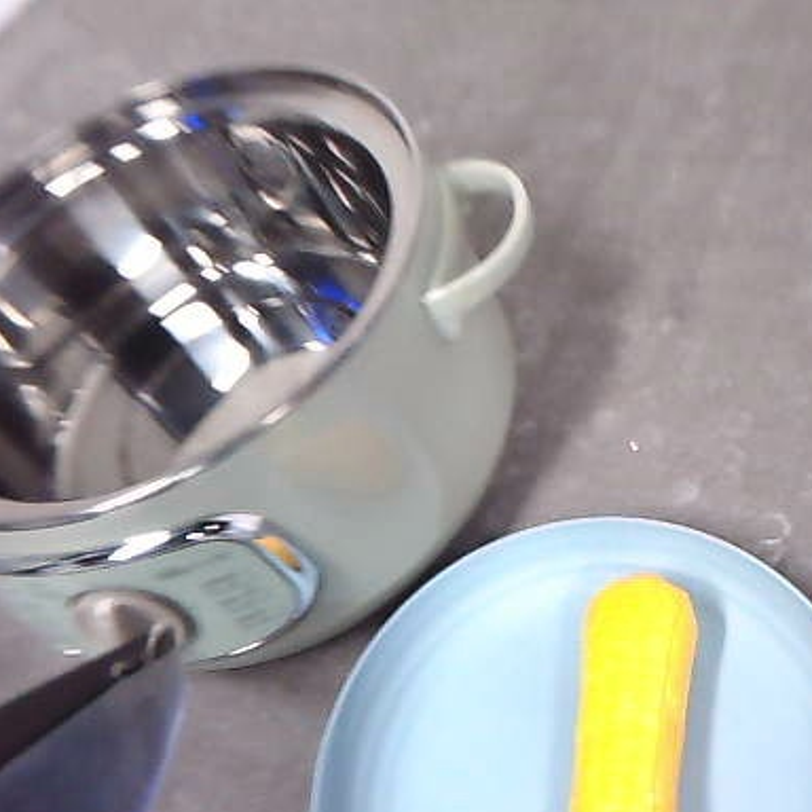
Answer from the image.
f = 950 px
Input: Once the photo is flipped top to bottom, which side of the frame holds the corn, right or left?
A) right B) left
Output: A
Input: In standard pixel coordinates, does the steamer have a smaller x-coordinate than the corn?
A) no B) yes
Output: B
Input: If the gripper swept sideways toward the steamer, which of its sides, left or right, would the gripper reach last, as seen from the camera?
A) left B) right
Output: A
